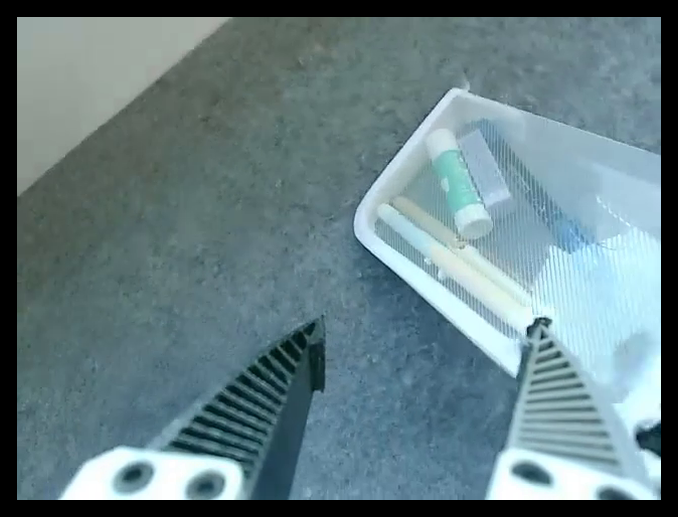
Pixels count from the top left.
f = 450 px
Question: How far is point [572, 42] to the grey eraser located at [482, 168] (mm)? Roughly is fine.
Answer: 117 millimetres

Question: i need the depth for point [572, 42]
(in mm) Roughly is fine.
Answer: 309 millimetres

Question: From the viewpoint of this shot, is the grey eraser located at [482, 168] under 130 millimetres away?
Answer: no

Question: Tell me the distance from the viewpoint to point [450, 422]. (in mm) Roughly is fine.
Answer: 277 millimetres

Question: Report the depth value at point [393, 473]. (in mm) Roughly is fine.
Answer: 280 millimetres

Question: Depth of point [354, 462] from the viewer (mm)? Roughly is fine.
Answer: 289 millimetres

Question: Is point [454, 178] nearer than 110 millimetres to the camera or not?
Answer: no

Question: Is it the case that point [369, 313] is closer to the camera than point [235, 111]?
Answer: yes

